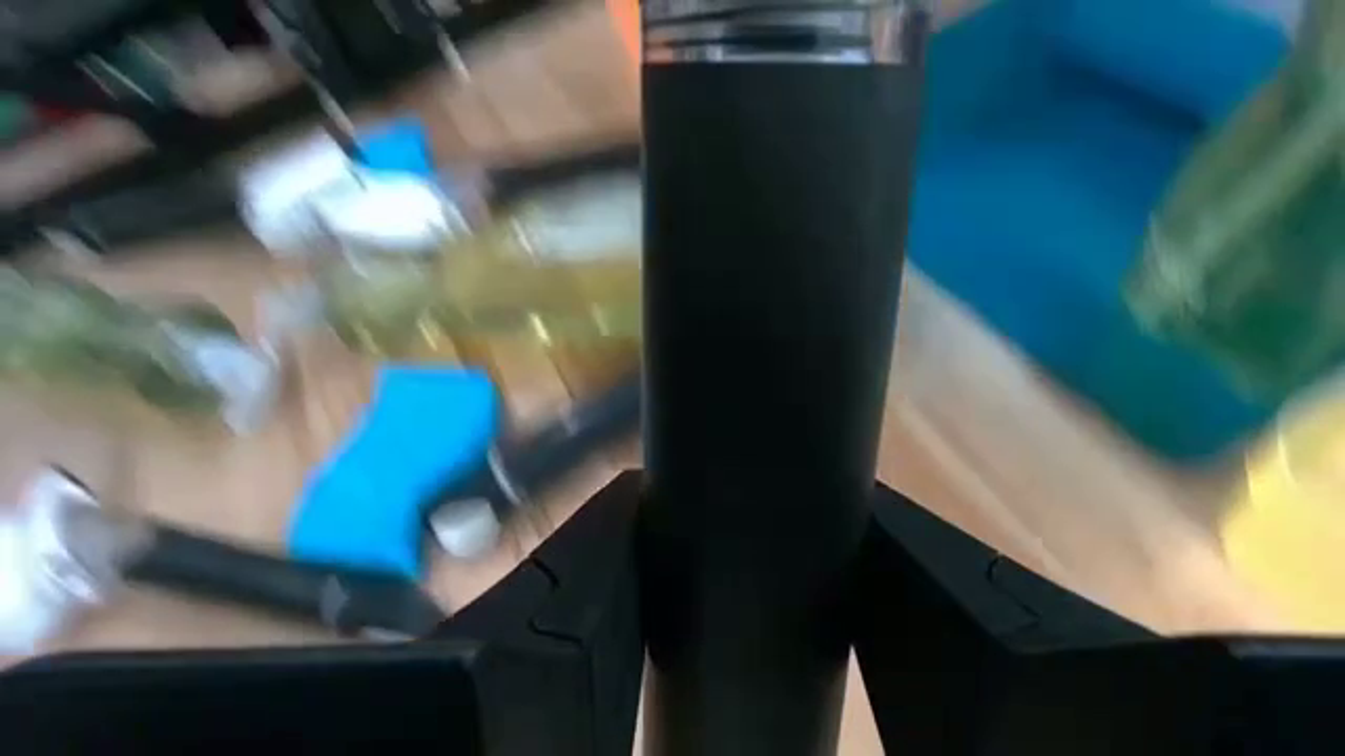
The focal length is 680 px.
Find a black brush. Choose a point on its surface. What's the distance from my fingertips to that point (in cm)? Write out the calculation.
Where the fingertips would meet: at (753, 494), depth ≈ 10.9 cm
Black brush: at (768, 316), depth ≈ 6.9 cm
Forward = object depth − fingertip depth = 6.9 − 10.9 = -4.0 cm
Right of the fingertips ≈ -0.2 cm
Down from the fingertips ≈ -2.5 cm
Straight-line distance = √(forward² + right² + down²) = √((-4.0)² + (-0.2)² + (-2.5)²) = 4.7 cm
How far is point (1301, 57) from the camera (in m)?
0.186
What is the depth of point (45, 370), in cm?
38.8
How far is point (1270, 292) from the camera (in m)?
0.218
